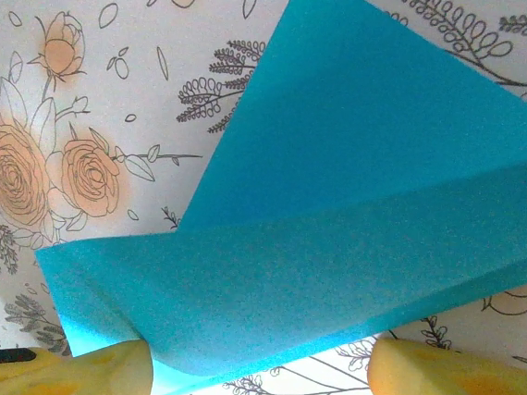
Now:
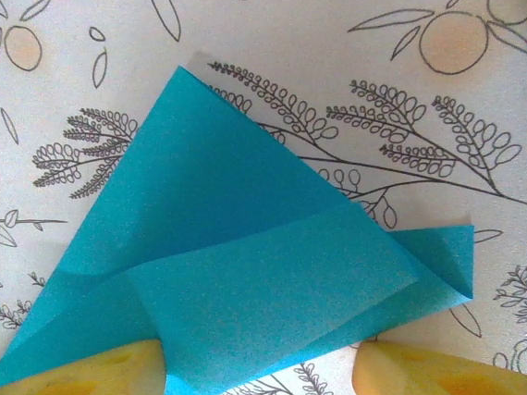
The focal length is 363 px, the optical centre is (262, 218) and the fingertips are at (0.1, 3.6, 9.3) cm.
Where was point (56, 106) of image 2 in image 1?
[206, 41]
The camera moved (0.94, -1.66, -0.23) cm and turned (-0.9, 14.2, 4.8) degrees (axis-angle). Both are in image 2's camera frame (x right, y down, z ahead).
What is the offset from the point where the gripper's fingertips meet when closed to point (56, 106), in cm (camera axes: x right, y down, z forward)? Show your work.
In image 1: (206, 41)
Lens distortion: small
With the camera's turn undone = (206, 41) rotated by (0.9, -14.2, -4.8) degrees = (91, 29)
Disparity in y = 29 - 106 = -77 px
Pixels from centre = 29 - 218 = -189 px
Depth = (focal length · move down - pixels from centre · move ahead) / disparity = (363 · (-1.66) - (-189) · (-0.23)) / (-77) = (-602.58 - 43.47) / (-77) = -646.05 / (-77) = 8.4 cm
Right of the camera = (x - centre x) · depth / focal length = (56 - 262) · 8.4 / 363 = -4.8 cm
Down from the camera = (y - centre y) · depth / focal length = (106 - 218) · 8.4 / 363 = -2.6 cm
From the fingertips = (right, down, depth) - fingertips = (-4.8, -2.6, 8.4) - (0.1, 3.6, 9.3) = (-4.9, -6.2, -0.9) cm
If I closed now, would that point be between the fingertips? no
